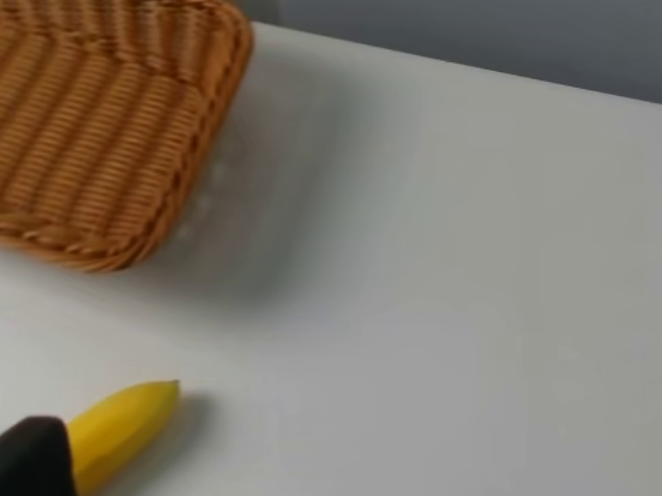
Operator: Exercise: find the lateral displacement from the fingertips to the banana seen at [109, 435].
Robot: left by 5.7 inches
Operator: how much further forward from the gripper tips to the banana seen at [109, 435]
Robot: about 11.2 inches
